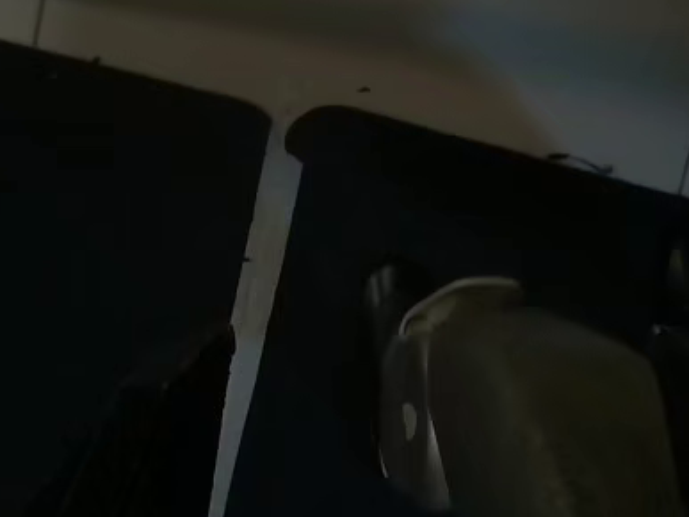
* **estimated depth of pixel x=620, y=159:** 585 mm.
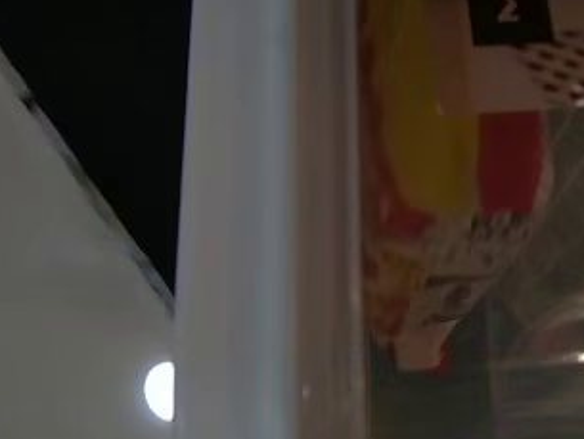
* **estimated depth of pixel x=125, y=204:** 679 mm.
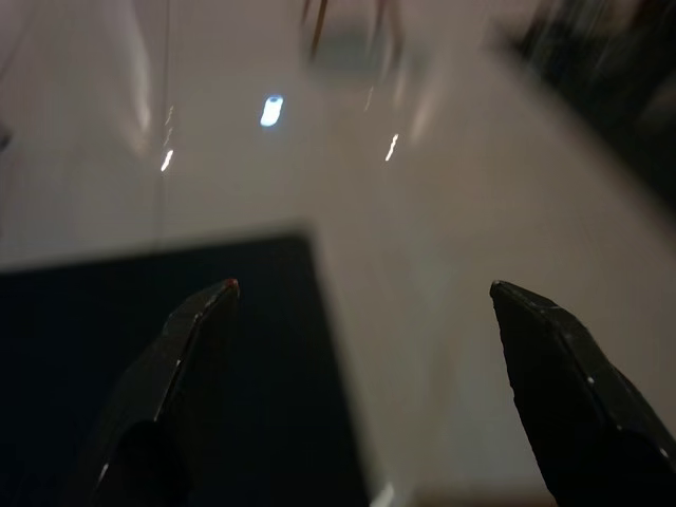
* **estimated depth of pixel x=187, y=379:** 73 mm.
